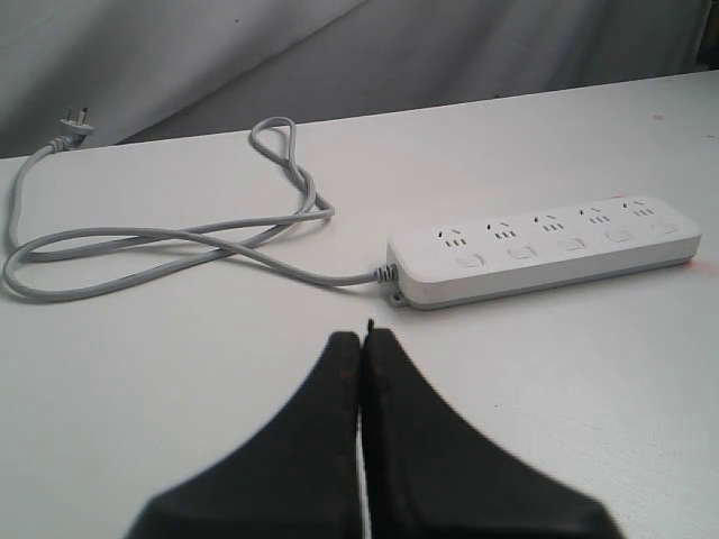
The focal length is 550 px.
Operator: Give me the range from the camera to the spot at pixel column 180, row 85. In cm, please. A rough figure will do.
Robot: It's 83 cm away.
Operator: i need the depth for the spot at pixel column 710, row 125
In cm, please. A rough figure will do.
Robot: About 68 cm from the camera.
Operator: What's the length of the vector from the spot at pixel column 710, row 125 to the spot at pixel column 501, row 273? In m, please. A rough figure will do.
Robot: Best guess: 0.46 m.
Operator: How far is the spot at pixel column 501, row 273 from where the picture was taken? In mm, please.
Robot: Approximately 398 mm.
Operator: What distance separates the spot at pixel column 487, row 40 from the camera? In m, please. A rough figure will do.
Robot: It's 0.97 m away.
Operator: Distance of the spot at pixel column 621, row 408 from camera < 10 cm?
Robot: No.
